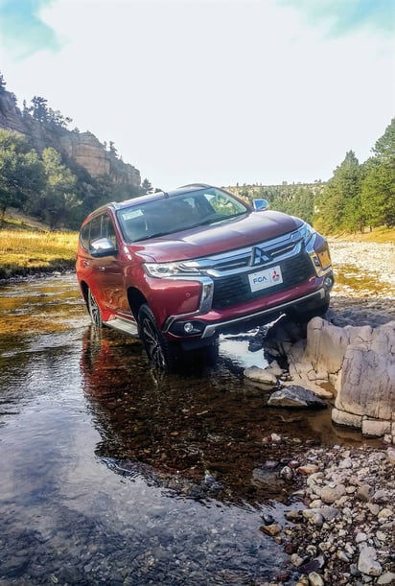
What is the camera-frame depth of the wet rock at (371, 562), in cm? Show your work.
Opposite edges: (369, 546), (369, 575)
Physical size across the line of sight: about 14.0 cm
Size in the image = 575 - 546 = 29 px
Focal length: about 490 px
Depth = focal length * physical size / size in the image = 490 * 14.0 / 29 = 236.6 cm
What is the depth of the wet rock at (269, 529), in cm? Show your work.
Opposite edges: (261, 531), (281, 527)
Physical size across the line of sight: about 11.2 cm
Size in the image = sqrt((281 - 261)^2 + (531 - 527)^2) = 20 px
Depth = focal length * physical size / size in the image = 490 * 11.2 / 20 = 274.4 cm
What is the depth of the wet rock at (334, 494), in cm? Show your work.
Opposite edges: (319, 493), (345, 493)
Physical size across the line of sight: about 15.8 cm
Size in the image = 345 - 319 = 26 px
Depth = focal length * physical size / size in the image = 490 * 15.8 / 26 = 297.8 cm
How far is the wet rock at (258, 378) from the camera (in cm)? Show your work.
Opposite edges: (243, 371), (278, 383)
Physical size across the line of sight: about 40.7 cm
Size in the image = sqrt((278 - 243)^2 + (383 - 371)^2) = 37 px
Depth = focal length * physical size / size in the image = 490 * 40.7 / 37 = 539.0 cm
